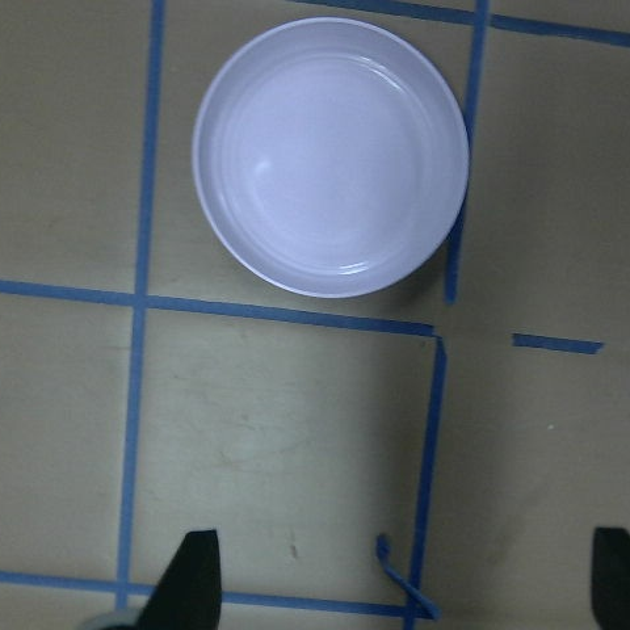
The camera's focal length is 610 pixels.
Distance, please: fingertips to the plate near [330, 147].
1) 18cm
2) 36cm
2
